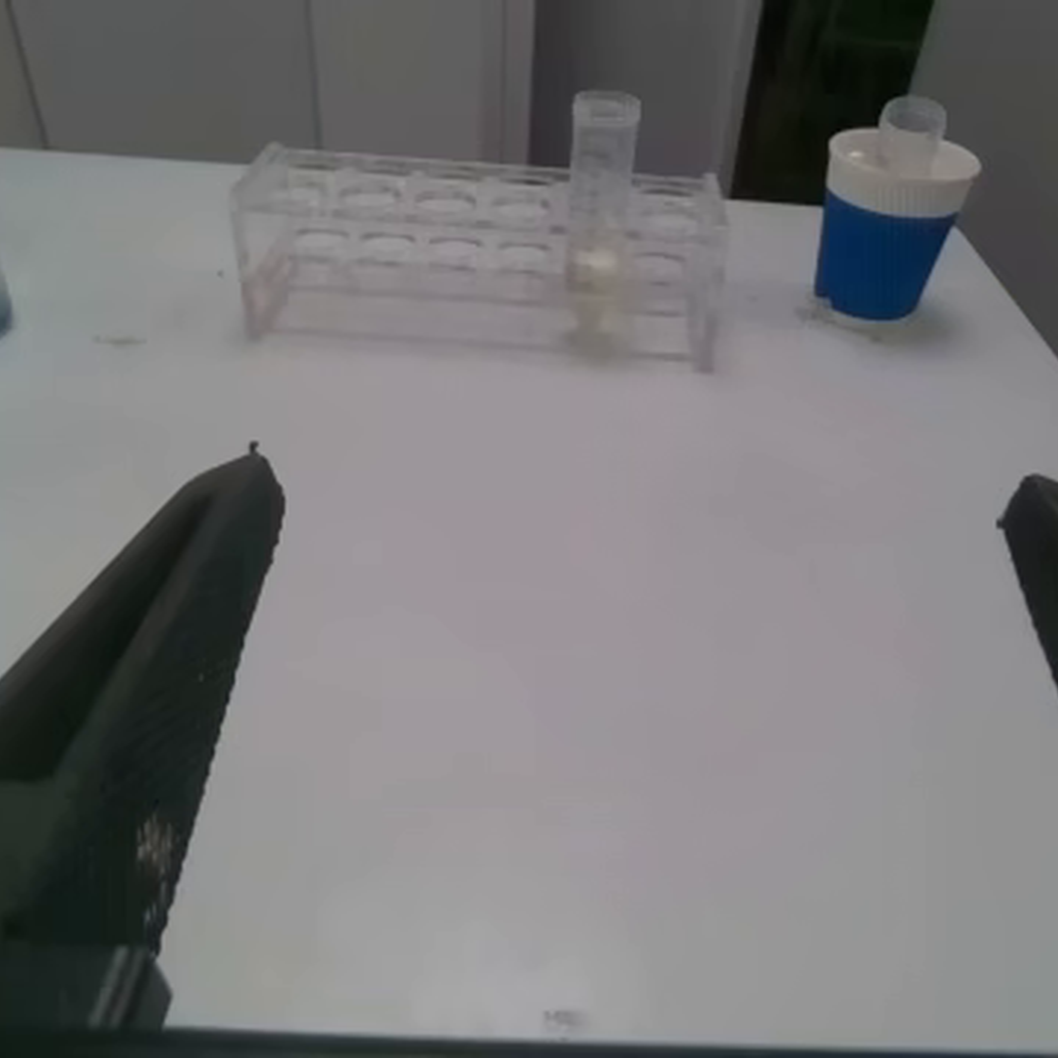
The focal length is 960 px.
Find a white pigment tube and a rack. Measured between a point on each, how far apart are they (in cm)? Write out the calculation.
White pigment tube: pixel (606, 216), depth ≈ 46.5 cm
Rack: pixel (477, 251), depth ≈ 50.5 cm
Offset in the image plane ≈ 6.7 cm
Depth offset = 50.5 - 46.5 = 4.0 cm
Distance = √(offset in the image plane² + depth offset²) = √(6.7² + 4.0²) = 7.8 cm
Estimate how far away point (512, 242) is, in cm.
50.3
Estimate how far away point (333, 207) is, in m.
0.49
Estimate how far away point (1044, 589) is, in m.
0.11
